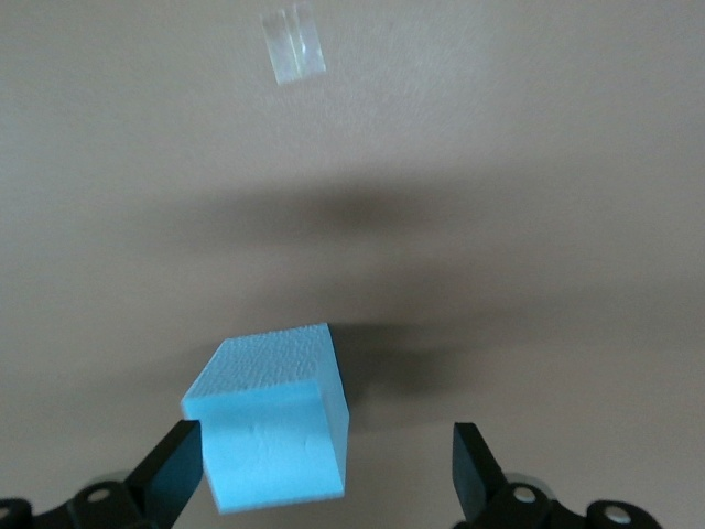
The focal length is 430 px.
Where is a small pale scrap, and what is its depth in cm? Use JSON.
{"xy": [290, 28], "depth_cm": 18.0}
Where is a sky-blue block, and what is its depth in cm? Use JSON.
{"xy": [266, 399], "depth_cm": 16.3}
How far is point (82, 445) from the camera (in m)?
0.25
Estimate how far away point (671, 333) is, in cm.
22.1
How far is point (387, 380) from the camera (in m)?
0.24
